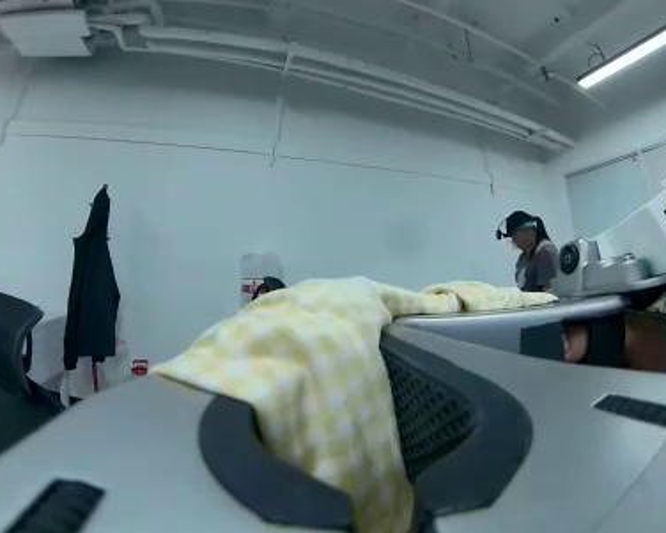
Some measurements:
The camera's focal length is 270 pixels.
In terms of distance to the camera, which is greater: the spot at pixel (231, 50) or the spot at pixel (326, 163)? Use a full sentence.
Depth comparison of the spot at pixel (231, 50) and the spot at pixel (326, 163): the farther is the spot at pixel (326, 163).
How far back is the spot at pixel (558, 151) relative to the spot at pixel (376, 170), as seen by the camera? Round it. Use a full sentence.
The spot at pixel (558, 151) is farther from the camera than the spot at pixel (376, 170) by 50 cm.
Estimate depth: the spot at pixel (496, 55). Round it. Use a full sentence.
Seen from the camera, the spot at pixel (496, 55) lies at a depth of 214 cm.
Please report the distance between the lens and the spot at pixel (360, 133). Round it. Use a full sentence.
The camera is separated from the spot at pixel (360, 133) by 218 cm.
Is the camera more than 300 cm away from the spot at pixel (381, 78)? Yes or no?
no
